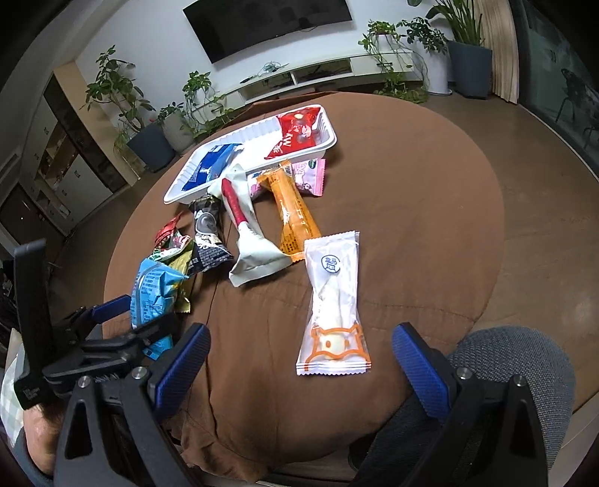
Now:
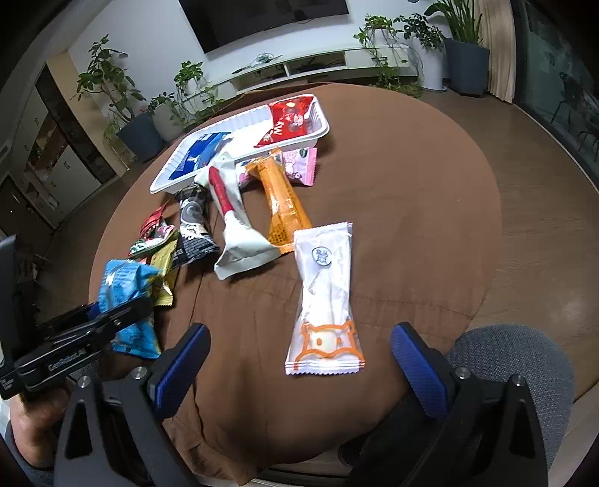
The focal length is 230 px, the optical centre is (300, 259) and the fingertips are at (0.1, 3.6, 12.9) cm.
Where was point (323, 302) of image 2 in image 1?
[332, 307]
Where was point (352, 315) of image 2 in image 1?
[359, 319]
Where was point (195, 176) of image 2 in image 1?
[208, 187]
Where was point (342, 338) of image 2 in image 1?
[350, 341]
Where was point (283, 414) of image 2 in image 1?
[293, 413]
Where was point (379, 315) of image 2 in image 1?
[384, 319]
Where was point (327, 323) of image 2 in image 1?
[336, 326]
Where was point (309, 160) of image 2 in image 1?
[318, 171]
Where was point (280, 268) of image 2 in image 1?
[292, 276]
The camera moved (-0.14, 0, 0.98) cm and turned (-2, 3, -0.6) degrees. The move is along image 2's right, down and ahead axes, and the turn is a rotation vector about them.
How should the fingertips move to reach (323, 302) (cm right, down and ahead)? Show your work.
In image 1: (332, 307)
Lens distortion: small
Without the rotation = (332, 307) rotated by (2, -3, 0.6) degrees = (319, 299)
Shift in x = 319 - 323 = -4 px, too small to triangulate
Estimated depth ~ 13.6 cm
Right of the camera = (x - centre x) * depth / focal length = (323 - 300) * 13.6 / 230 = 1.4 cm
Down from the camera = (y - centre y) * depth / focal length = (302 - 259) * 13.6 / 230 = 2.5 cm
From the fingertips = (right, down, depth) - fingertips = (1.4, 2.5, 13.6) - (0.1, 3.6, 12.9) = (1.3, -1.1, 0.7) cm
Would the fingertips close on that exact spot? maybe
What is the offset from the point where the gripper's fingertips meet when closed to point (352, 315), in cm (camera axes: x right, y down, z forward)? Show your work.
In image 1: (359, 319)
Lens distortion: small
Without the rotation = (359, 319) rotated by (2, -3, 0.6) degrees = (345, 310)
Shift in x = 345 - 352 = -7 px, too small to triangulate
Estimated depth ~ 13.2 cm
Right of the camera ~ 3.1 cm
Down from the camera ~ 3.4 cm
From the fingertips = (right, down, depth) - fingertips = (3.1, 3.4, 13.2) - (0.1, 3.6, 12.9) = (3.0, -0.2, 0.3) cm
Would the fingertips close on that exact spot? maybe
